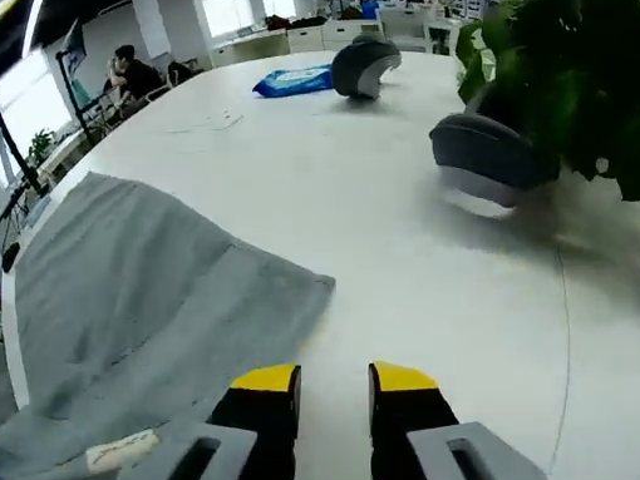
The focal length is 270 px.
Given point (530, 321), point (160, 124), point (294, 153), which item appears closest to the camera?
point (530, 321)

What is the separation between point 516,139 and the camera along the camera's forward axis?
129mm

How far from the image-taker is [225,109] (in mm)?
468

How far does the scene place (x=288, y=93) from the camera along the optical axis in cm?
44.4

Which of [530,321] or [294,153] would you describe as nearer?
[530,321]

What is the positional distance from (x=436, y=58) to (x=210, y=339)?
2.748ft

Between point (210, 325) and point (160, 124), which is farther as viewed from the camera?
point (160, 124)

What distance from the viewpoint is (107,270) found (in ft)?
0.740

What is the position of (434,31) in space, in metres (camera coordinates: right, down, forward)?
(1.002, -1.870, 1.648)

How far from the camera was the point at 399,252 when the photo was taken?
185 mm

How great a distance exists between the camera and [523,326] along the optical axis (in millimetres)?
129

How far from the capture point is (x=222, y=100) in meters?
0.522

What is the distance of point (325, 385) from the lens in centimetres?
13.4

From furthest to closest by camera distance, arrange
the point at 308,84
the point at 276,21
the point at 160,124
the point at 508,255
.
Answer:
1. the point at 276,21
2. the point at 160,124
3. the point at 308,84
4. the point at 508,255

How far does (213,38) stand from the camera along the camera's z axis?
378.7cm

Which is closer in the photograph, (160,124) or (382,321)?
(382,321)

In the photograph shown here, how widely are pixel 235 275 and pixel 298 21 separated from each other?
3.033 metres

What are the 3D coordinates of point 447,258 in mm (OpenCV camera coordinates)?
(91, 13, 174)

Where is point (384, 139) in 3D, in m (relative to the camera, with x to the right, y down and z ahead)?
(0.075, -0.118, 0.289)

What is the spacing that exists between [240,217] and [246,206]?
15mm

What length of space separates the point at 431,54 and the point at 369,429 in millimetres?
902

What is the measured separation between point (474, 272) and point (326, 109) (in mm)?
323

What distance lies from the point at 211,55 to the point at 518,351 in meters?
3.873
